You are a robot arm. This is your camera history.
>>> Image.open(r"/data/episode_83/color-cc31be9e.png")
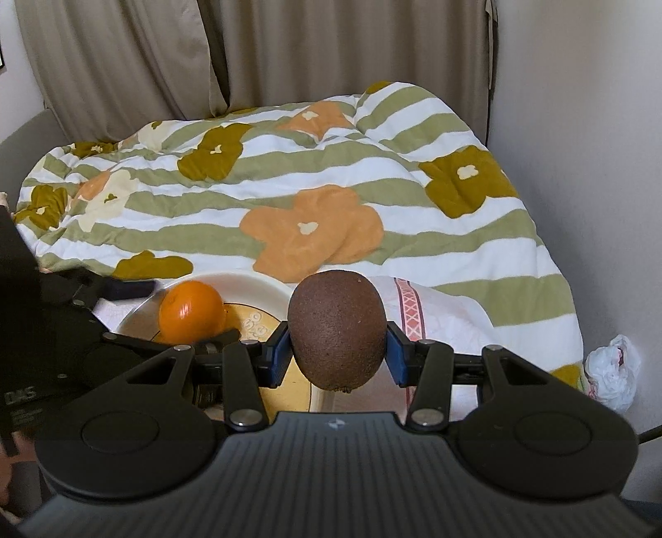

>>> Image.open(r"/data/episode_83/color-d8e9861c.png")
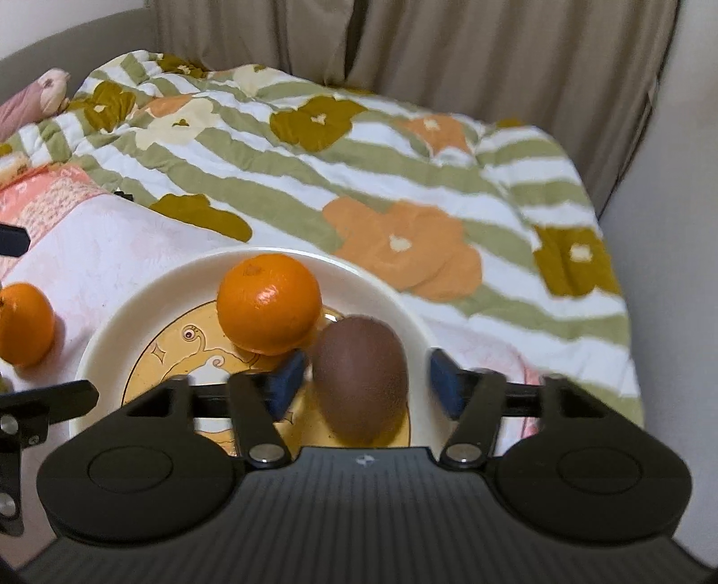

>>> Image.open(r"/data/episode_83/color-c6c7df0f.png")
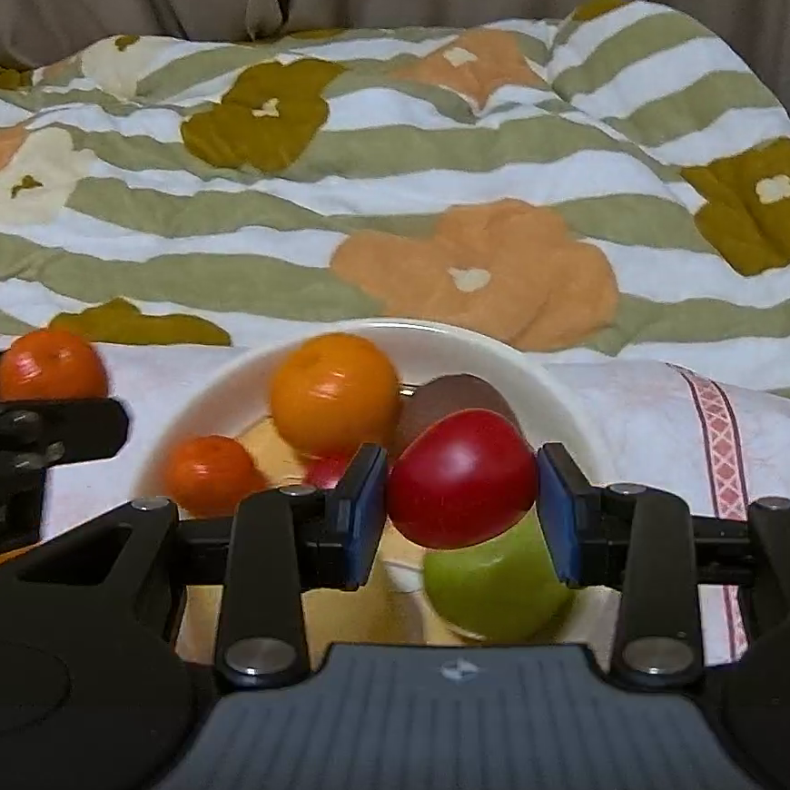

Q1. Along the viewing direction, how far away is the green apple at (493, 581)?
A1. Approximately 206 mm.

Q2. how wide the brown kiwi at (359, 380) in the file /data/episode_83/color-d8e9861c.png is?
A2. Approximately 41 mm.

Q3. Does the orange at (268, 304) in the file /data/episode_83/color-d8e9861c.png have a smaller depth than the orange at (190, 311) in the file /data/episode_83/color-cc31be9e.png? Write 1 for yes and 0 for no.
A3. 1

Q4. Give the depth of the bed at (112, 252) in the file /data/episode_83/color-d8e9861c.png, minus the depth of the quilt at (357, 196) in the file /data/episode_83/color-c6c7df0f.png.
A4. -563 mm.

